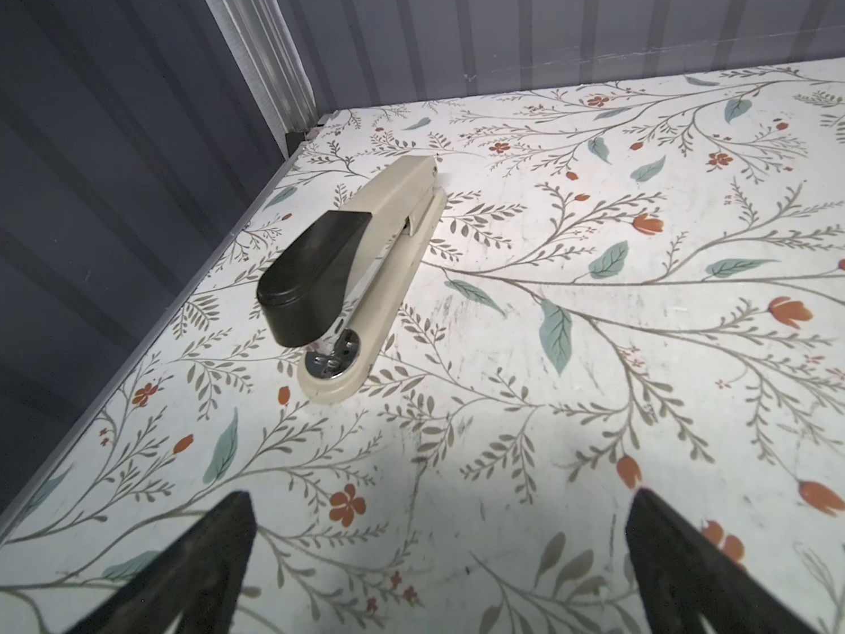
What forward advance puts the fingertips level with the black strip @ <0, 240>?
~15.3 cm.
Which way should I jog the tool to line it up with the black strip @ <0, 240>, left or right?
Left.
